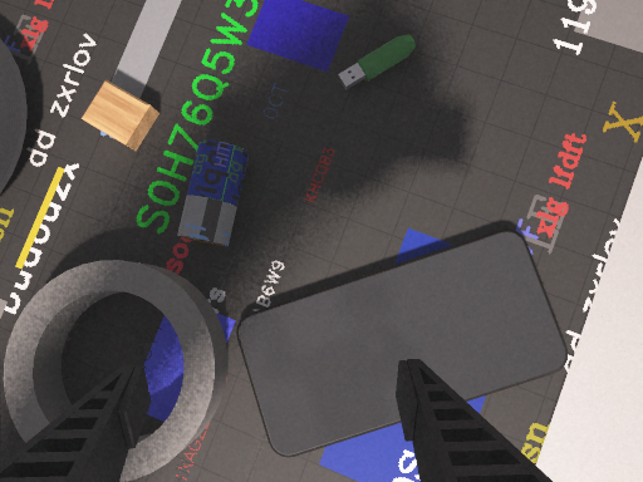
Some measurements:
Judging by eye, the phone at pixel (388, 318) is 0.26 m from the camera.
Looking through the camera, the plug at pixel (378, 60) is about 0.27 m away.
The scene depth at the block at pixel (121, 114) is 0.27 m.
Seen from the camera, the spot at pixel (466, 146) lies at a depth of 0.27 m.
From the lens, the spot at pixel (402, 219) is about 0.27 m away.
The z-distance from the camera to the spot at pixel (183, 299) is 0.25 m.
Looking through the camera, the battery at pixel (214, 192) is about 0.25 m away.
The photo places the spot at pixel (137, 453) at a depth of 0.24 m.
